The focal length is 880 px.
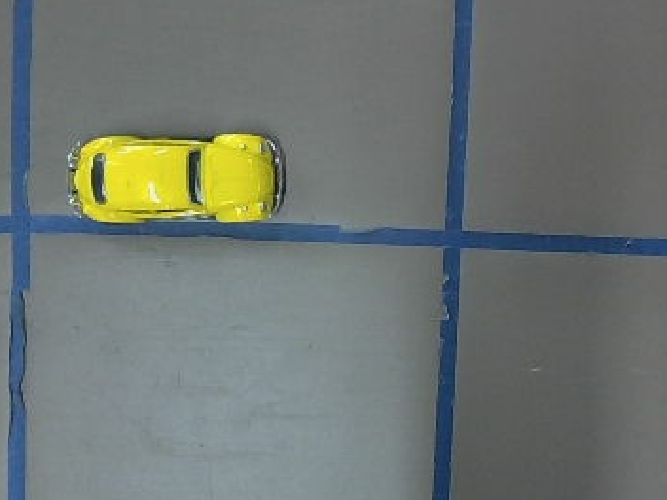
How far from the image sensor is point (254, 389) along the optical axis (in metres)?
0.508

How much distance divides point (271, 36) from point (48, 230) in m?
0.165

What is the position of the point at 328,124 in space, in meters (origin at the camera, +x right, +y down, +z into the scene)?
(-0.002, -0.071, 0.499)

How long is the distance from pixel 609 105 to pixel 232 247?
0.749 feet

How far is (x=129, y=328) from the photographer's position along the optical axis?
51.2 cm

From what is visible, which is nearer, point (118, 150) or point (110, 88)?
point (118, 150)

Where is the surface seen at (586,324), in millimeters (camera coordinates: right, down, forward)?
(145, 43, 494)

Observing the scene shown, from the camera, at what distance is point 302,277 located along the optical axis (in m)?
0.504

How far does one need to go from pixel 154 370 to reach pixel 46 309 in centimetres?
6.8

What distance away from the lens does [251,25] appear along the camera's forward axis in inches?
19.63

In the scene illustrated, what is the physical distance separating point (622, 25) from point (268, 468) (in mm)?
323

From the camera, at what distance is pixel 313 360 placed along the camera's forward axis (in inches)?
19.90

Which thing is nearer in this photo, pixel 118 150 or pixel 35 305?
pixel 118 150

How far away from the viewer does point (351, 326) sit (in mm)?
503

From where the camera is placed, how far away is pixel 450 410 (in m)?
0.501

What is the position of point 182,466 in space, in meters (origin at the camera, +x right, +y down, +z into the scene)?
(-0.085, 0.124, 0.513)

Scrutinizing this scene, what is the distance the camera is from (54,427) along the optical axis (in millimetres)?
517

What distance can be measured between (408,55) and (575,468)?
256mm

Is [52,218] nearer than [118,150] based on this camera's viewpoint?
No

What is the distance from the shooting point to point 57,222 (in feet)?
1.677

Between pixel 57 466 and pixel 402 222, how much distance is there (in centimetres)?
24.0
